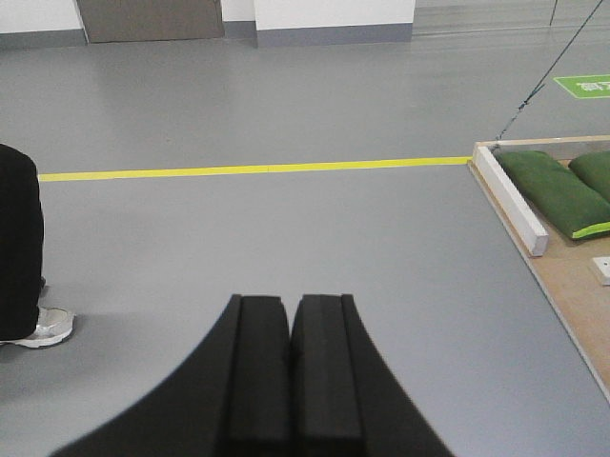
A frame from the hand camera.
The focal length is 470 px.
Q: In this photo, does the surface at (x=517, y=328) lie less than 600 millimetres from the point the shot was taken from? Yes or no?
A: no
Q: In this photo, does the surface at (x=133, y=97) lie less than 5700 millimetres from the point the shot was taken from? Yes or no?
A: yes
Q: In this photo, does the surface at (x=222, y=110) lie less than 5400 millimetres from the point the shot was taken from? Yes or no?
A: yes
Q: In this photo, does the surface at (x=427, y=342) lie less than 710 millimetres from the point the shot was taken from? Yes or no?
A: no
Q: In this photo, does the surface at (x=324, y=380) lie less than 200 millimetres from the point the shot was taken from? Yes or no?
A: yes
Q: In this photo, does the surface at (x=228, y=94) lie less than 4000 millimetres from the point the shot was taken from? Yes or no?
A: yes
